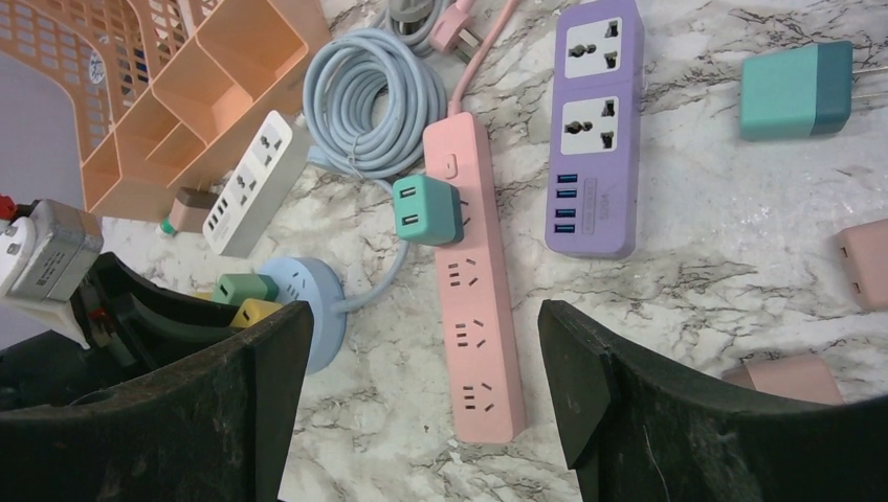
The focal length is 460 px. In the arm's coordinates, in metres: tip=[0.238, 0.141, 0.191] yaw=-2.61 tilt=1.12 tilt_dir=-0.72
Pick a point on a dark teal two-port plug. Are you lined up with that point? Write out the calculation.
Dark teal two-port plug: at (794, 81)
Going straight down, the gripper lands at: (579, 314)
Error right in the image ≈ 0.122 m
Error up in the image ≈ 0.115 m
Image right, in the arm's axes = (cos(yaw), sin(yaw)) = (cos(-2.61), sin(-2.61)) = (-0.862, -0.507)
Image up, in the arm's axes = (-sin(yaw), cos(yaw)) = (0.507, -0.862)
Move = error right × image right + error up × image up = 0.122 × (-0.862, -0.507) + 0.115 × (0.507, -0.862) = (-0.047, -0.161) m
Target = tip + move = (0.238, 0.141) + (-0.047, -0.161) = (0.191, -0.020) m
Length of the move = √((-0.047)² + (-0.161)²) = 0.168 m
Lined up (within 0.02 m)? 0.168 ≥ 0.02, so no
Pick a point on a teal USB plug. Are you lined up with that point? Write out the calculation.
Teal USB plug: at (426, 196)
Going straight down, the gripper lands at: (579, 314)
Error right in the image ≈ -0.072 m
Error up in the image ≈ 0.073 m
Image right, in the arm's axes = (cos(yaw), sin(yaw)) = (cos(-2.61), sin(-2.61)) = (-0.862, -0.507)
Image up, in the arm's axes = (-sin(yaw), cos(yaw)) = (0.507, -0.862)
Move = error right × image right + error up × image up = -0.072 × (-0.862, -0.507) + 0.073 × (0.507, -0.862) = (0.099, -0.026) m
Target = tip + move = (0.238, 0.141) + (0.099, -0.026) = (0.337, 0.115) m
Length of the move = √(0.099² + (-0.026)²) = 0.102 m
Lined up (within 0.02 m)? 0.102 ≥ 0.02, so no
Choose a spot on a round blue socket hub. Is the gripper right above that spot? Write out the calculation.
Round blue socket hub: at (306, 281)
Going straight down, the gripper lands at: (579, 314)
Error right in the image ≈ -0.226 m
Error up in the image ≈ 0.031 m
Image right, in the arm's axes = (cos(yaw), sin(yaw)) = (cos(-2.61), sin(-2.61)) = (-0.862, -0.507)
Image up, in the arm's axes = (-sin(yaw), cos(yaw)) = (0.507, -0.862)
Move = error right × image right + error up × image up = -0.226 × (-0.862, -0.507) + 0.031 × (0.507, -0.862) = (0.211, 0.088) m
Target = tip + move = (0.238, 0.141) + (0.211, 0.088) = (0.449, 0.229) m
Length of the move = √(0.211² + 0.088²) = 0.229 m
Lined up (within 0.02 m)? 0.229 ≥ 0.02, so no
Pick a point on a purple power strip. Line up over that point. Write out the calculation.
Purple power strip: at (599, 36)
Going straight down, the gripper lands at: (579, 314)
Error right in the image ≈ 0.031 m
Error up in the image ≈ 0.169 m
Image right, in the arm's axes = (cos(yaw), sin(yaw)) = (cos(-2.61), sin(-2.61)) = (-0.862, -0.507)
Image up, in the arm's axes = (-sin(yaw), cos(yaw)) = (0.507, -0.862)
Move = error right × image right + error up × image up = 0.031 × (-0.862, -0.507) + 0.169 × (0.507, -0.862) = (0.059, -0.161) m
Target = tip + move = (0.238, 0.141) + (0.059, -0.161) = (0.297, -0.020) m
Length of the move = √(0.059² + (-0.161)²) = 0.171 m
Lined up already (within 0.02 m)? 0.171 ≥ 0.02, so no
